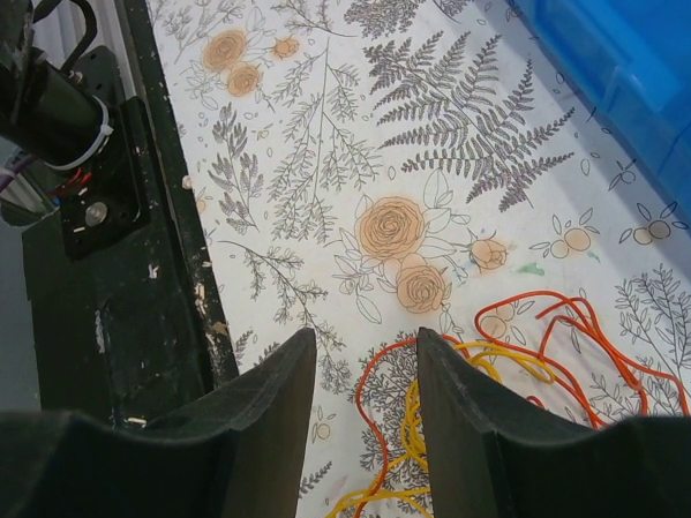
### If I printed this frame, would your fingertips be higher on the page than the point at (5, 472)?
Yes.

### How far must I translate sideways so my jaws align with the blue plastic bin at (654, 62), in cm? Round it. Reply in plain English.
For the fingers to line up with the blue plastic bin at (654, 62), the hand should shift 12 cm right.

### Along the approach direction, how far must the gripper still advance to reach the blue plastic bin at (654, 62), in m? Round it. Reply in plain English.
To be level with the blue plastic bin at (654, 62), the gripper must still advance 0.10 m.

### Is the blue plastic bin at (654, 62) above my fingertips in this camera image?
Yes.

